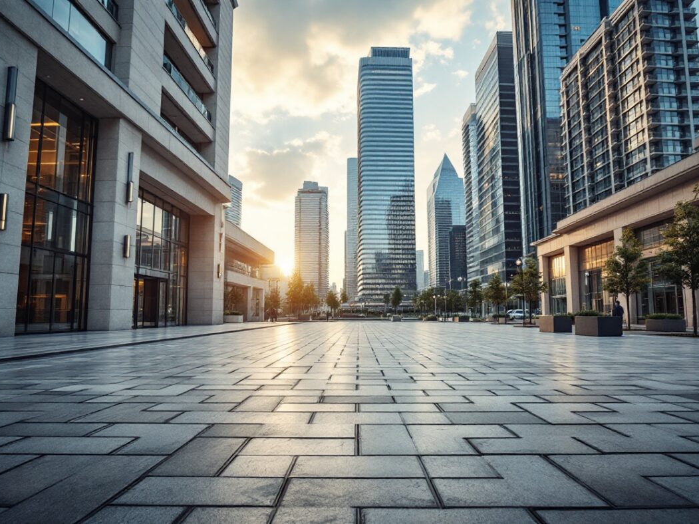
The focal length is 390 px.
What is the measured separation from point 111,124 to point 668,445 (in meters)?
23.1

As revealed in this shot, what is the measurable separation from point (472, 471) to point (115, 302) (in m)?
20.3

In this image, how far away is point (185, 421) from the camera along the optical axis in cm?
378

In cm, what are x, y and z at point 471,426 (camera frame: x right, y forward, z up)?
(113, 362, -153)

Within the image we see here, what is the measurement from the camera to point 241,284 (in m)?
47.9

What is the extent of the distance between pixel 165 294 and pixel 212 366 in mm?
22539

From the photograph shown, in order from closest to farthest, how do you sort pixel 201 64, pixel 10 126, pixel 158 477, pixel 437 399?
pixel 158 477 < pixel 437 399 < pixel 10 126 < pixel 201 64

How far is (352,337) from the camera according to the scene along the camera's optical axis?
1845cm

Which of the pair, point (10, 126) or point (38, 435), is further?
point (10, 126)

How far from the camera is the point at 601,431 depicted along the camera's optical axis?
3450 millimetres

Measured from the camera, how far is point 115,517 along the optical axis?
1.92 meters

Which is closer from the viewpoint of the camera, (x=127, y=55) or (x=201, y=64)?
(x=127, y=55)

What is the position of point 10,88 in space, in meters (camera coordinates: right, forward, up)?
(-11.54, 13.44, 5.90)

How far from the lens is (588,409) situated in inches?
167

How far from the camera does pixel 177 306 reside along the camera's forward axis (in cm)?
2947

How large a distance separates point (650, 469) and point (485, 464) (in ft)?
3.51

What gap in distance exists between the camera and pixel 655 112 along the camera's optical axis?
60596 millimetres

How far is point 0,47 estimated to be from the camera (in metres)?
13.3

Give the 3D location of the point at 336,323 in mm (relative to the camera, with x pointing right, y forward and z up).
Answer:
(-1536, 48006, -7562)

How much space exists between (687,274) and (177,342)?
24.0 m

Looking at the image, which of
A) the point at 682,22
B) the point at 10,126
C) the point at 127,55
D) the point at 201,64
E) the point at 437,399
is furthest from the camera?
the point at 682,22

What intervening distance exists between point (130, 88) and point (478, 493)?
23.7 m

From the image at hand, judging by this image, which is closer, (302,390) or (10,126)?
(302,390)
